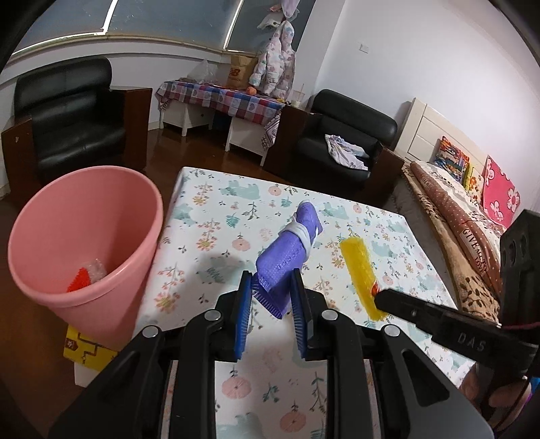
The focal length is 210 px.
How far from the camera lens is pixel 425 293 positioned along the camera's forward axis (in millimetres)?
280

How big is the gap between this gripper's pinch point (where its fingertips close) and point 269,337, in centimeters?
8.5

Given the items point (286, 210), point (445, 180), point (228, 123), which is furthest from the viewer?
point (228, 123)

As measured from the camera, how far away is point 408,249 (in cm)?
37.5

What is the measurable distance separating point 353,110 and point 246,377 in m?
1.94

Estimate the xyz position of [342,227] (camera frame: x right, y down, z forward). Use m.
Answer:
(0.127, 0.008, 0.356)

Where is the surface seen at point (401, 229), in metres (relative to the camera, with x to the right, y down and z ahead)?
(0.310, 0.016, 0.427)

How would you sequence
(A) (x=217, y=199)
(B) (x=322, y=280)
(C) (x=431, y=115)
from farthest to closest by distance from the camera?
1. (C) (x=431, y=115)
2. (A) (x=217, y=199)
3. (B) (x=322, y=280)

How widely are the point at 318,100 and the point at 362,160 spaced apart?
0.75 meters

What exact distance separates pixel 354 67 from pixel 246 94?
111.2 centimetres

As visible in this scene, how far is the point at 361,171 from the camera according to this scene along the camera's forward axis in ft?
4.08

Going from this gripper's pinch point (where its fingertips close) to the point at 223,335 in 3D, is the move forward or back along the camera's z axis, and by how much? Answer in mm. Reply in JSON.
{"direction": "back", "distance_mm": 59}

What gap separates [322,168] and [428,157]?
3.730ft

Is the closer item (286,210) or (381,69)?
(286,210)

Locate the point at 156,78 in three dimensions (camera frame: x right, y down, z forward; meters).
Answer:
(-1.078, -1.360, 1.390)

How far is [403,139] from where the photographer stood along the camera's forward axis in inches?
58.55

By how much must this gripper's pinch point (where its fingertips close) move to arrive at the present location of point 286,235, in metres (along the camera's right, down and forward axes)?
(0.011, -0.026, 0.007)

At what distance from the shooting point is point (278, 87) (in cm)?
166.0

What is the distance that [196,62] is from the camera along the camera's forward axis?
5.485ft

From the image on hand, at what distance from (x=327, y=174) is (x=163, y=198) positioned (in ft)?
3.38

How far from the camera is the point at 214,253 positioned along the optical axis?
9.18 inches

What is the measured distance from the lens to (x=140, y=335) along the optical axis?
6.1cm

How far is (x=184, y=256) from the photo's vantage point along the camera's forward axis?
0.703 ft

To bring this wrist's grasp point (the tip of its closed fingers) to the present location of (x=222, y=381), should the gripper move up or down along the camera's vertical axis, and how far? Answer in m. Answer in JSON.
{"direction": "down", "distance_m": 0.093}

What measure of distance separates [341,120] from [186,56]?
1679 mm

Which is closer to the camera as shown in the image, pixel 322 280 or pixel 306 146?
pixel 322 280
